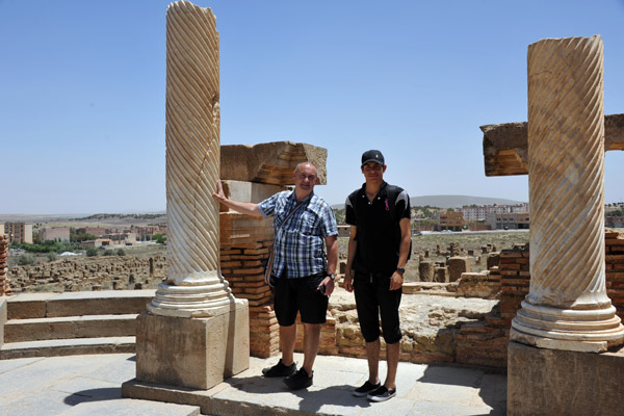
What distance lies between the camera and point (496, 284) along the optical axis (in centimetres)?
820

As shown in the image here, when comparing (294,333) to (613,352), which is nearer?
(613,352)

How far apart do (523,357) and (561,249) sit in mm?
830

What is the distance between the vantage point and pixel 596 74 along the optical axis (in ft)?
11.7

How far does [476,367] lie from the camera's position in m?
5.21

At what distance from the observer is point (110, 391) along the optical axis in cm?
480

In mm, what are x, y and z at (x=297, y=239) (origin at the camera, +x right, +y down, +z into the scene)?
(-125, 282, 4383)

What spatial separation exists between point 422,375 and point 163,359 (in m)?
2.54

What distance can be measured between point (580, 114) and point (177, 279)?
12.0 ft

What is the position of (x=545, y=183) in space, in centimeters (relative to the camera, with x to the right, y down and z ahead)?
(173, -18, 364)

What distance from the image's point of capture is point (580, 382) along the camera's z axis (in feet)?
11.2

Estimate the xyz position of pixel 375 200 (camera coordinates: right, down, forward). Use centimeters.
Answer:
(54, -7, 414)

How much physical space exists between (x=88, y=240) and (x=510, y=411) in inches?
3108

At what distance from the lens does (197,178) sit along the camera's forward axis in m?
4.68

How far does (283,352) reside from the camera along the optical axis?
475cm

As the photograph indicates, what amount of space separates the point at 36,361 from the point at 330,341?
11.8ft

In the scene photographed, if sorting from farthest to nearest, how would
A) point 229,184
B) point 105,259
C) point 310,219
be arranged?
point 105,259, point 229,184, point 310,219

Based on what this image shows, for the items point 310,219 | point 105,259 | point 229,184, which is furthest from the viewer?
point 105,259

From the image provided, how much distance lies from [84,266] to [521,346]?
32871 mm

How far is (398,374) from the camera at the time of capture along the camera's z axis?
16.4 ft

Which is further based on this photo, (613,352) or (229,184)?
(229,184)

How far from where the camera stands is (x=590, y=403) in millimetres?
3391
